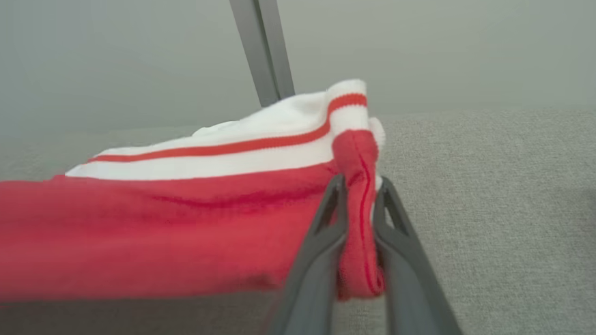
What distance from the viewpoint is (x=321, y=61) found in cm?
61.8

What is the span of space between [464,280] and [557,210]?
0.301 feet

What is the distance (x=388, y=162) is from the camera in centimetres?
27.9

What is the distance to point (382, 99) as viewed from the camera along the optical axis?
0.640 metres

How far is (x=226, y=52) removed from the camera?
64.2 cm

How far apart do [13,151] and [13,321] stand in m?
0.296

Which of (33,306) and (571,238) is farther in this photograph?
(33,306)

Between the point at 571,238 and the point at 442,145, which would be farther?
the point at 442,145

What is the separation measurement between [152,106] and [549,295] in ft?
2.452

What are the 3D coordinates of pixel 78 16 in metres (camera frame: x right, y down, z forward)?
(-0.395, -0.273, 0.650)

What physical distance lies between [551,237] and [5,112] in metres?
1.034

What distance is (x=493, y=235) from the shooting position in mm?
202

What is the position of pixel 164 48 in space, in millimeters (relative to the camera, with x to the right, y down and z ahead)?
(-246, -221, 658)

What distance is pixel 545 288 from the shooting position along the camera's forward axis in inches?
6.63

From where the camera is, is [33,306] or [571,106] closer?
[33,306]

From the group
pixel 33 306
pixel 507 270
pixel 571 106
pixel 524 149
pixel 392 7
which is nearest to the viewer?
pixel 507 270

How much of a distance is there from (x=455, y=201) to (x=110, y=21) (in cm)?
67.6

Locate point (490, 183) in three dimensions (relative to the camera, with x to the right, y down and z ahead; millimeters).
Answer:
(145, 13, 238)

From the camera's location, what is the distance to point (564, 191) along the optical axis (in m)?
0.218

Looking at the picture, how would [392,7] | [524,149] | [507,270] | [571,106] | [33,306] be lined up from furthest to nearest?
[392,7], [571,106], [524,149], [33,306], [507,270]

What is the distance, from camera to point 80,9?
2.103ft

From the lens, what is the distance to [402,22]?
21.59 inches

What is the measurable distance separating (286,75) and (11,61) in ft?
1.829
